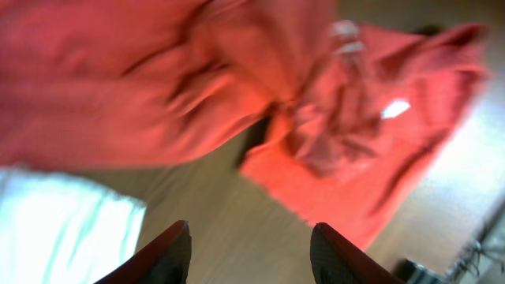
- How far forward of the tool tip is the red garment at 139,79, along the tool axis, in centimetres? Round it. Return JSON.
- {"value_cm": 21}
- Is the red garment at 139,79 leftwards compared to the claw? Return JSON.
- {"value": true}
